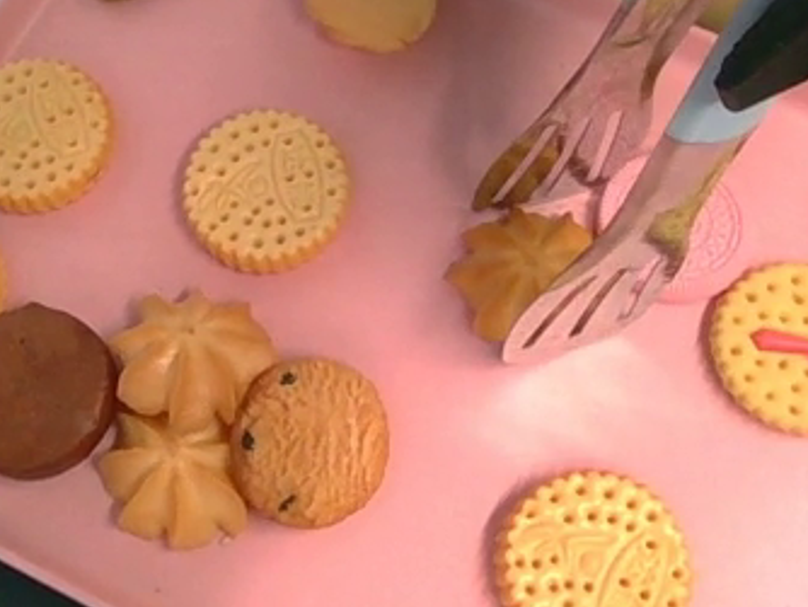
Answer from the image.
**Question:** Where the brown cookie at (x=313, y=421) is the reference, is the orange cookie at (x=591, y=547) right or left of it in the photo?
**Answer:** Right.

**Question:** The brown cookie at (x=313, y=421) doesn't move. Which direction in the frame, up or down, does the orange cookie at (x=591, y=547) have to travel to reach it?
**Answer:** Up.

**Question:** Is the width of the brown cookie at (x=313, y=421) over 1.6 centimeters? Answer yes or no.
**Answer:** Yes.

